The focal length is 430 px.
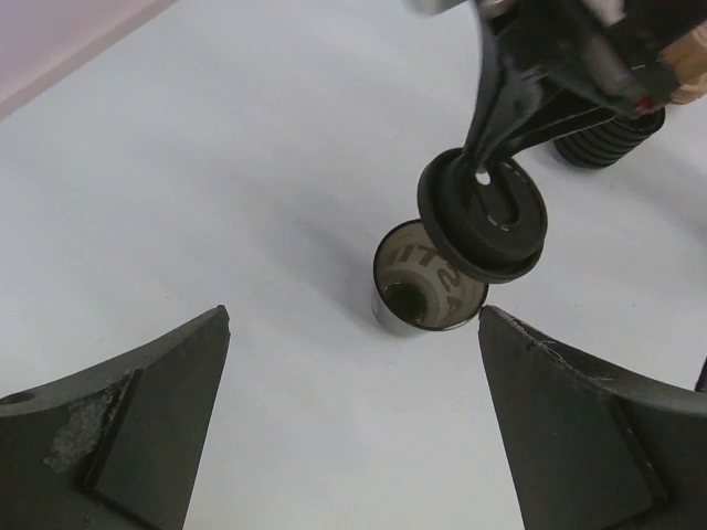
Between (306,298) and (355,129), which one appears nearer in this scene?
(306,298)

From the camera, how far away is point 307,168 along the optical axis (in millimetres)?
448

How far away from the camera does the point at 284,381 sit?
1.214 feet

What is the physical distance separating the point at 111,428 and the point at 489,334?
0.106 metres

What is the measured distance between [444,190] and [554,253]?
0.257 m

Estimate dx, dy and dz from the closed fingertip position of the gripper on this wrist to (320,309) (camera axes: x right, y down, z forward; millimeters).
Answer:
(-32, 20, 247)

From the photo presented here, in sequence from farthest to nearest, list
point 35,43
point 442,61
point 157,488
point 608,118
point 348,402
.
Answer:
1. point 442,61
2. point 35,43
3. point 348,402
4. point 608,118
5. point 157,488

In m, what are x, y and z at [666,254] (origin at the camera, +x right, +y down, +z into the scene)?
(0.340, -0.015, 0.469)

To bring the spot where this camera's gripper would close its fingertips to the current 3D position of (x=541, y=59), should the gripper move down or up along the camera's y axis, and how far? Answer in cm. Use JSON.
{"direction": "up", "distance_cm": 9.0}

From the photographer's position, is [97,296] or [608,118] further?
[97,296]

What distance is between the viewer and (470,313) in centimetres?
31.9

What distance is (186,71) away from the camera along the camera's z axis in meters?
0.473

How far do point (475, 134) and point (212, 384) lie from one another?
18.5cm

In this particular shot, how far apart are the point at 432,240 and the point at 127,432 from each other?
194mm

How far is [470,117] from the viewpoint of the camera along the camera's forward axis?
501 mm

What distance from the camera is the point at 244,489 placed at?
1.106 feet

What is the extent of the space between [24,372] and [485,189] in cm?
38.0

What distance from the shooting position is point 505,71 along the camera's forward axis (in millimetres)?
181

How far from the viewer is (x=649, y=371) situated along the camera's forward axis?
0.417 meters

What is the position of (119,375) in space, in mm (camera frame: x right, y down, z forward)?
(-49, 22, 88)

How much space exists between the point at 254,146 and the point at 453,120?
22.7 cm

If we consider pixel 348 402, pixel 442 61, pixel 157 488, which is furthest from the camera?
pixel 442 61

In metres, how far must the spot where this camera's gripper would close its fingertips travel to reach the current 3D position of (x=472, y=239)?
0.117

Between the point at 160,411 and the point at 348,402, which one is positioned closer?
the point at 160,411

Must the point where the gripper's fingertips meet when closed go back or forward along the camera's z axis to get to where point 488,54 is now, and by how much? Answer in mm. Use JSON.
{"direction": "forward", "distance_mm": 39}

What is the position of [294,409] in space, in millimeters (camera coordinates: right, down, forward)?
(-53, 119, 363)

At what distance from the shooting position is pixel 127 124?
17.31 inches
